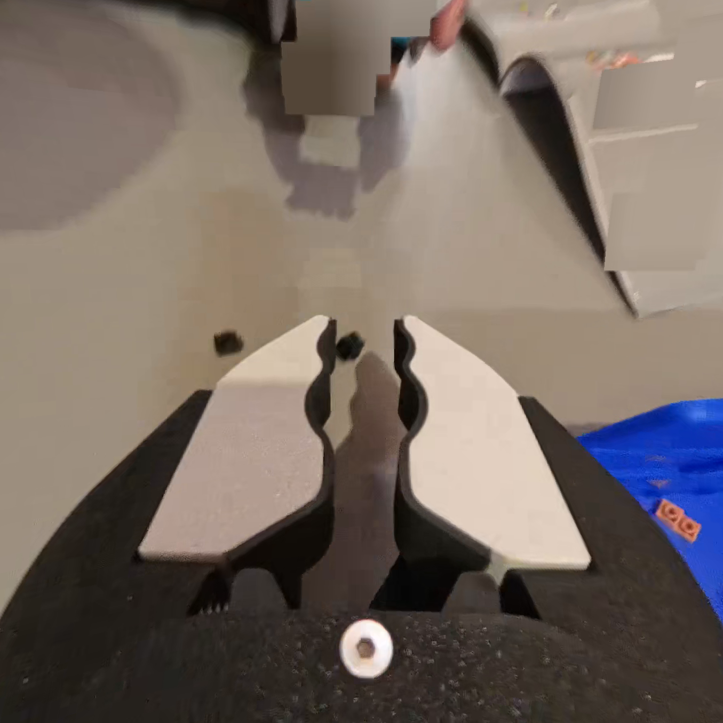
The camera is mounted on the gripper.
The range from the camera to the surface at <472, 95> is 27 centimeters.
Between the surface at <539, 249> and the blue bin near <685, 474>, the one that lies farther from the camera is the surface at <539, 249>.
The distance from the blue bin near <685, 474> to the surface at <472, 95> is 25 centimeters.
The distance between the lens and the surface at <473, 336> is 21 centimeters.
